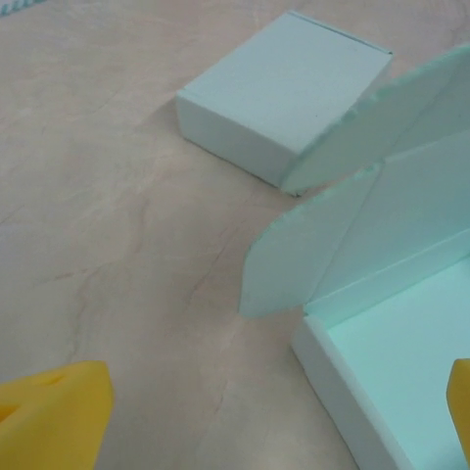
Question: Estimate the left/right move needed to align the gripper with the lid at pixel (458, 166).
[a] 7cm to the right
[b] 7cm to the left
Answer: [a]

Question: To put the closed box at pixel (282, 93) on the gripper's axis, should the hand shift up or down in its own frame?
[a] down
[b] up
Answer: [b]

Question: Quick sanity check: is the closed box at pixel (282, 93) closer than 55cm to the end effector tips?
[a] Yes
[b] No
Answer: [a]

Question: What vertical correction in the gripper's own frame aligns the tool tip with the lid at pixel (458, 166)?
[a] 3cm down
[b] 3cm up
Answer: [b]

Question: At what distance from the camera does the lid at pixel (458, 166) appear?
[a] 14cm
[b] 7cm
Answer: [a]

